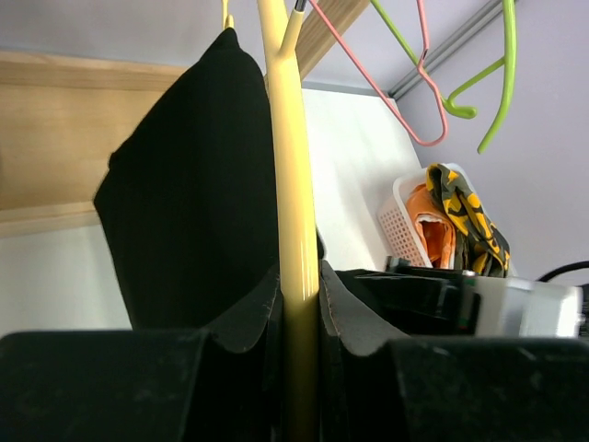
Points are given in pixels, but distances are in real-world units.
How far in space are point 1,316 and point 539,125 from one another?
964 millimetres

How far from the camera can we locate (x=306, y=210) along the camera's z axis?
0.369ft

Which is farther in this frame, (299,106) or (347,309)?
(299,106)

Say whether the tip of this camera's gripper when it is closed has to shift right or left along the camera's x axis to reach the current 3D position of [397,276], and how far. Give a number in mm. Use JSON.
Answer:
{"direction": "right", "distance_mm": 60}

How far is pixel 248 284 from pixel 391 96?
3.142ft

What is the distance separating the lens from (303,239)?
11.0 centimetres

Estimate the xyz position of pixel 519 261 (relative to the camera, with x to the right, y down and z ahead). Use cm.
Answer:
(50.3, 9.0, 81.3)

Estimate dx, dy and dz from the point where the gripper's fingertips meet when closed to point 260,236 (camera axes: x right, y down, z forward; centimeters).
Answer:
(-2.1, -1.2, 3.9)

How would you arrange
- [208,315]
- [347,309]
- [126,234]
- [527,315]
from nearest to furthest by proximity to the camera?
[347,309] → [527,315] → [208,315] → [126,234]

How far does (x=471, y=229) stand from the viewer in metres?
0.617

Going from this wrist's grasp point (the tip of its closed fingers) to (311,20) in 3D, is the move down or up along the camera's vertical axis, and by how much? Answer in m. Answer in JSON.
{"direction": "up", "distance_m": 0.258}

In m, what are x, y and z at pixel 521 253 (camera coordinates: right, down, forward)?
(0.503, 0.073, 0.807)

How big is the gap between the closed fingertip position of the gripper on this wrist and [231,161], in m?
0.087

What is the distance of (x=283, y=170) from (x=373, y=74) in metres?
0.885

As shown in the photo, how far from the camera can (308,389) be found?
0.327 ft

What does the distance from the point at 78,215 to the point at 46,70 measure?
8.77 inches

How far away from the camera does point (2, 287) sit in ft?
1.393

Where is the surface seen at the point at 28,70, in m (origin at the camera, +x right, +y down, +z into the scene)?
(-0.374, -0.209, 0.491)

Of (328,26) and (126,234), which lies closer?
(126,234)

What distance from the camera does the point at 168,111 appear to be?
0.232 metres

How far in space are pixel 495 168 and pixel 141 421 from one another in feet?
3.070

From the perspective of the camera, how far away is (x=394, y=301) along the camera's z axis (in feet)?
0.709

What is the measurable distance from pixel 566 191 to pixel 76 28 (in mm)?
927

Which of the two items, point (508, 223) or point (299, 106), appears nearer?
point (299, 106)

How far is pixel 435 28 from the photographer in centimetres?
80.9

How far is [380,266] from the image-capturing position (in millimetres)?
739

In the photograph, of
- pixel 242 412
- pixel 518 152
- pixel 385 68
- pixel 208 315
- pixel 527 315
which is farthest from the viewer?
pixel 385 68
